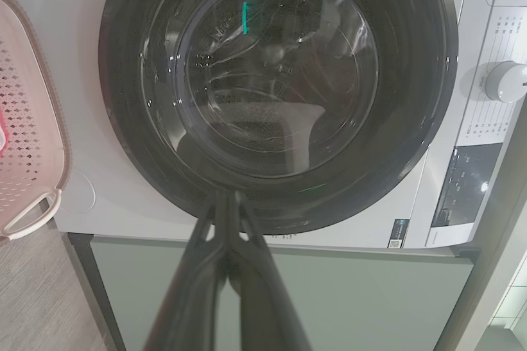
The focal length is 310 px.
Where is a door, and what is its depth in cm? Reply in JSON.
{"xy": [276, 75], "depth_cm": 50.0}
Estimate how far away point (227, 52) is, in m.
0.501
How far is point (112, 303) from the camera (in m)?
0.801
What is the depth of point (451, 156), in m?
0.499
